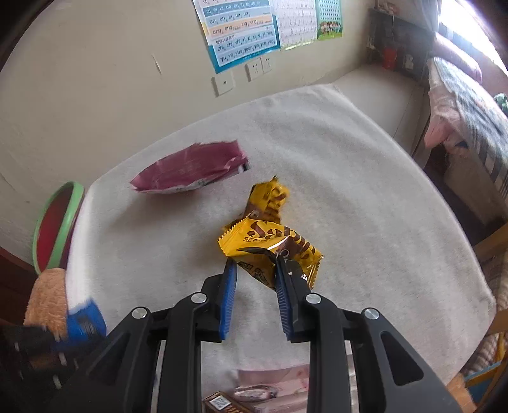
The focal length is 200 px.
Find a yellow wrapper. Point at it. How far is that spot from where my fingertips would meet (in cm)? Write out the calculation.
Where the fingertips would meet: pixel (255, 268), depth ~ 12.9 cm
Yellow wrapper: pixel (251, 233), depth ~ 12.2 cm
Ahead = object depth - fingertip depth = 12.2 - 12.9 = -0.7 cm
Right of the fingertips ~ -0.3 cm
Down from the fingertips ~ -2.5 cm
Straight-line distance = sqrt(ahead**2 + right**2 + down**2) = sqrt((-0.7)**2 + (-0.3)**2 + (-2.5)**2) = 2.6 cm
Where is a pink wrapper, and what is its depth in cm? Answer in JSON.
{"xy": [198, 165], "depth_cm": 20.8}
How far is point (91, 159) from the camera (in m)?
0.43
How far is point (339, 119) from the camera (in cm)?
26.7
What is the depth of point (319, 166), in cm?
22.9
